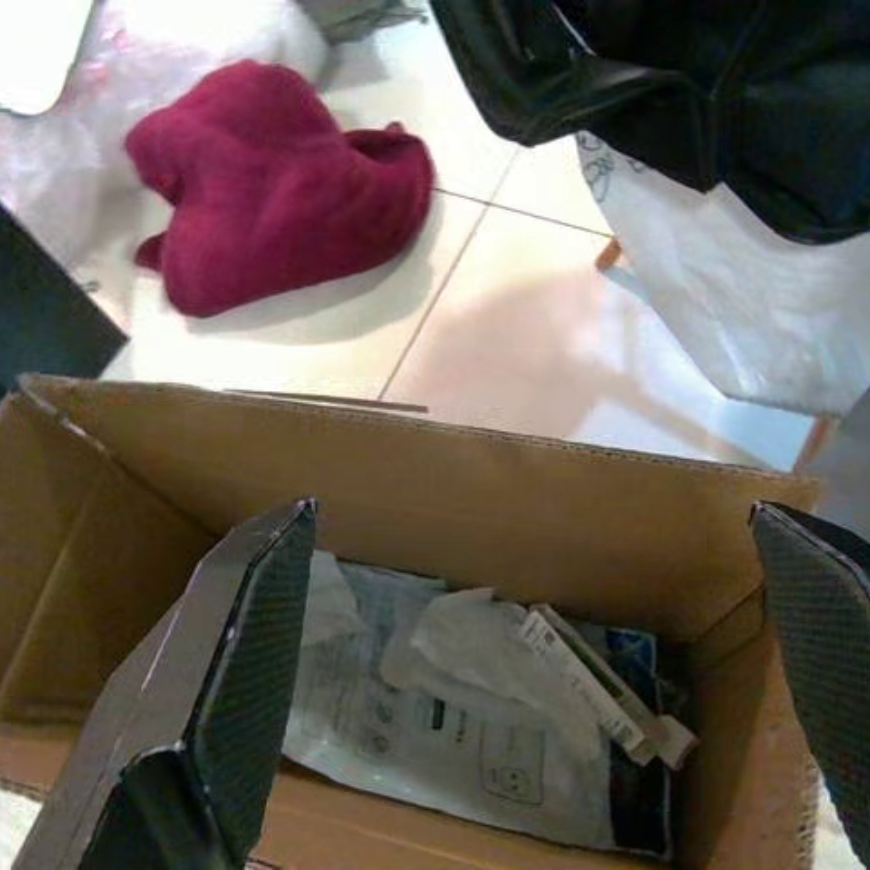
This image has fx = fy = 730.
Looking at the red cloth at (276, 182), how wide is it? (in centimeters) 34.0 centimeters
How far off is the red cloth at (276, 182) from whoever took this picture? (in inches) 33.8 inches
